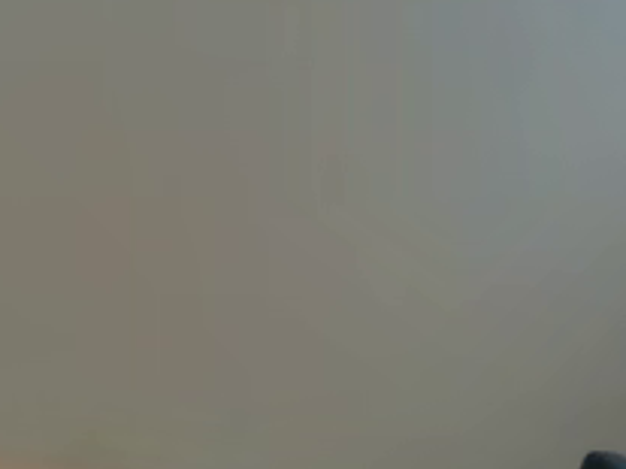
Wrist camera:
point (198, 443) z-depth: 0.70 m
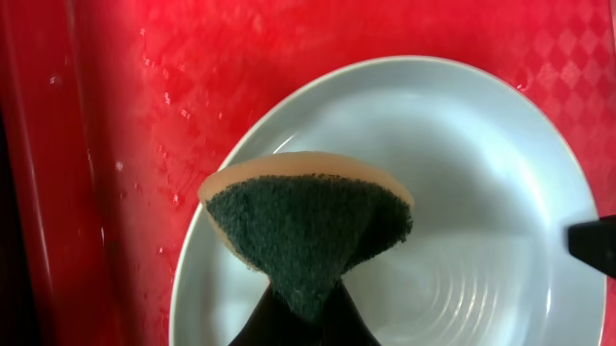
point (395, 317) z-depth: 0.14 m
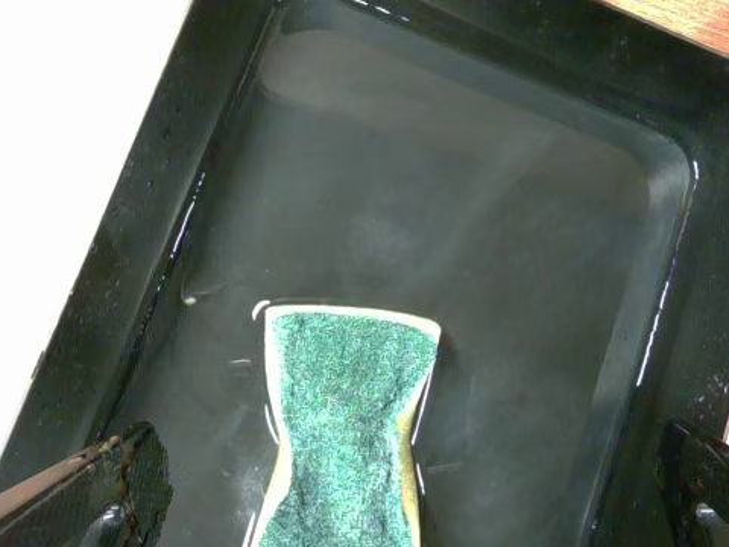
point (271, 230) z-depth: 0.17 m
